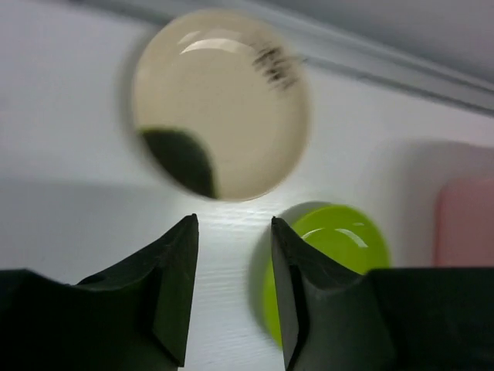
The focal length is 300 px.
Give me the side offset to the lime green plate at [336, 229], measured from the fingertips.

Best guess: 3.7 inches to the right.

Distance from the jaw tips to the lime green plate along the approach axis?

3.1 inches from the fingertips.

